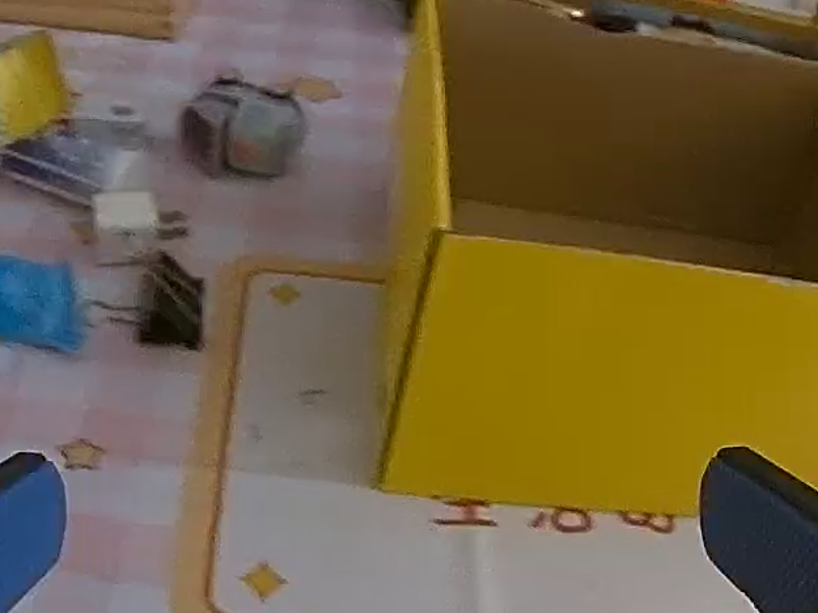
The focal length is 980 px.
Prompt: If you stood behind the lens, would the blue fuzzy pouch near column 30, row 303 be on your right compared to the grey round toy near column 242, row 129? Format: JSON
Response: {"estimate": "no"}

Prompt: With x increasing rightward in the image, would sorting the list [the grey round toy near column 242, row 129, the blue fuzzy pouch near column 30, row 303] by ascending x leave it unchanged? Format: JSON
Response: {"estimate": "no"}

